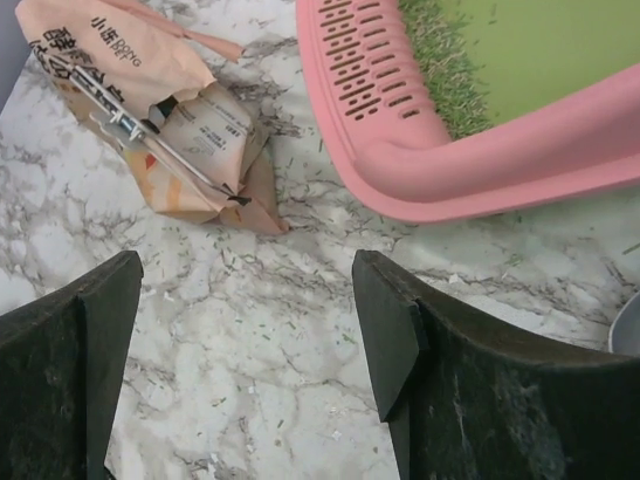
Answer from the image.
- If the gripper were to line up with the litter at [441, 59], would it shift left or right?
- Right.
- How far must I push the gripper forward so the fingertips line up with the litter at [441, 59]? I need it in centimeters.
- Around 25.1 centimeters.
